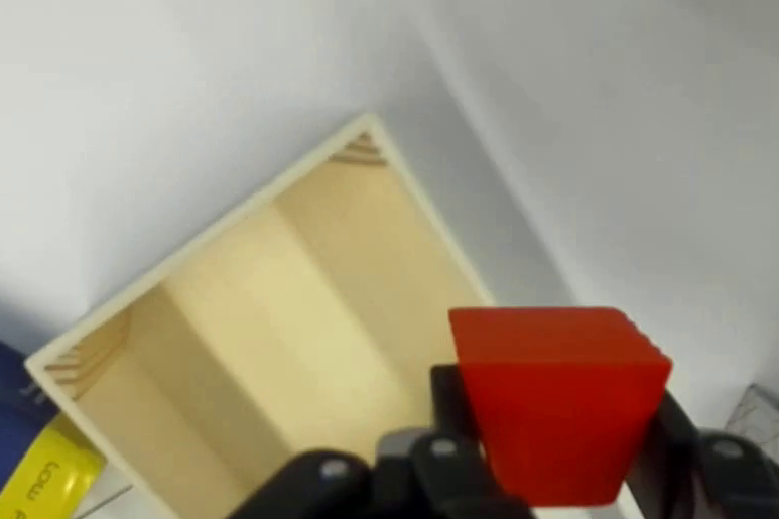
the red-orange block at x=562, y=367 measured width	3.7 cm.
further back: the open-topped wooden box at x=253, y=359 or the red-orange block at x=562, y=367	The open-topped wooden box.
